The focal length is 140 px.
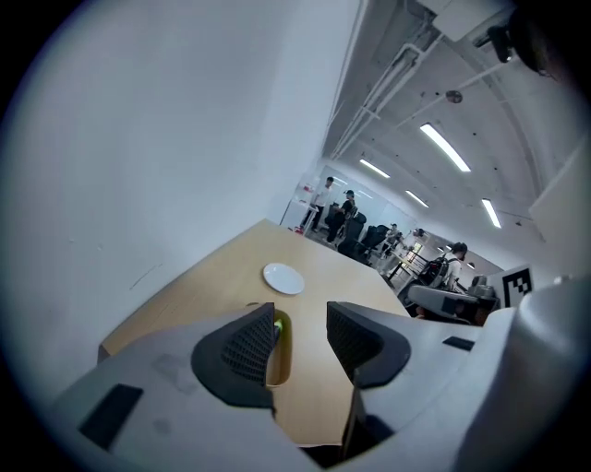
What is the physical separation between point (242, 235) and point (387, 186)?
561.9 centimetres

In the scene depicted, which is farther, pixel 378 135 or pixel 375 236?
pixel 378 135

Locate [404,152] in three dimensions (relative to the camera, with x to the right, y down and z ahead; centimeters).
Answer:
(308.3, -240.7, 307.6)

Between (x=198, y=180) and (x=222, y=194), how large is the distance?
0.110 m

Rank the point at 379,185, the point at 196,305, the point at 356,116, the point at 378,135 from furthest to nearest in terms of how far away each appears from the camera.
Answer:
the point at 379,185 → the point at 378,135 → the point at 356,116 → the point at 196,305

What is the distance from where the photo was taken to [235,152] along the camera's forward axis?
30.4cm

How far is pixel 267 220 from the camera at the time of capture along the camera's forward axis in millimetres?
960

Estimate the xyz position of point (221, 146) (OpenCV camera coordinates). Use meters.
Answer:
(-0.161, -0.192, 0.245)

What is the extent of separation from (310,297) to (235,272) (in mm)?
264

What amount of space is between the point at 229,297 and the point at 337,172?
5.227m

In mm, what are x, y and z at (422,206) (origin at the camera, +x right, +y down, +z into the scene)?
(5039, -1162, 4427)

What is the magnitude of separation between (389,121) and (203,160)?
12.748 feet

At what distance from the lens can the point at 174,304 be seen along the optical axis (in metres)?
0.221

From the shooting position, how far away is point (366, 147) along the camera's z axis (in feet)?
13.415

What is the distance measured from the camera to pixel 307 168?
6.774 ft

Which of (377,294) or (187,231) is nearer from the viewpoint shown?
(187,231)

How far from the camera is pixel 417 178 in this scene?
12.619 ft

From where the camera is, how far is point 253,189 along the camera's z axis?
54.0 centimetres

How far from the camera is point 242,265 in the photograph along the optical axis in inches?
17.58

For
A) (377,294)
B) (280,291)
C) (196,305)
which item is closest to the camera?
(196,305)

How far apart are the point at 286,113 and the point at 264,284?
2.047 ft

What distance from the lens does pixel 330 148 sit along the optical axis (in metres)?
4.362
